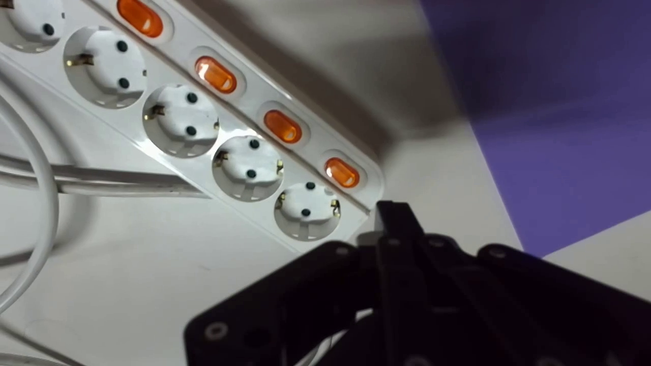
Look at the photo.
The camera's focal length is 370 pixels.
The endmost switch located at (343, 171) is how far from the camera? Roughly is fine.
roughly 207 millimeters

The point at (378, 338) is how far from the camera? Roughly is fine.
roughly 86 millimeters

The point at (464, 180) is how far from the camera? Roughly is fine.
roughly 253 millimeters

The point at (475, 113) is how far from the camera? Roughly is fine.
roughly 235 millimeters

